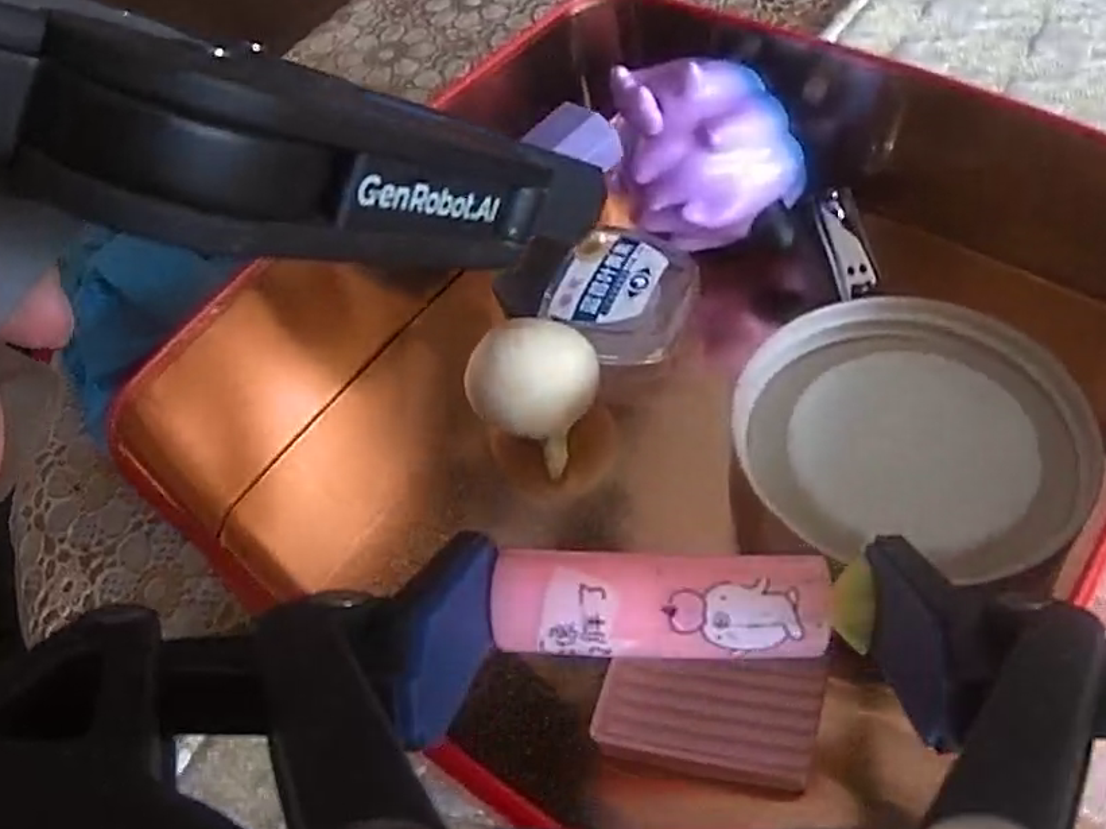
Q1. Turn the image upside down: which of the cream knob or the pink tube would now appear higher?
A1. the pink tube

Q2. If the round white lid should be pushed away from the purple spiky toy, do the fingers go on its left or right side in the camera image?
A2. left

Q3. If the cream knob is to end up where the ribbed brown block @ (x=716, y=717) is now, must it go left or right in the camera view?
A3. right

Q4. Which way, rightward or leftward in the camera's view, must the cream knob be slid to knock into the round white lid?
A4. rightward

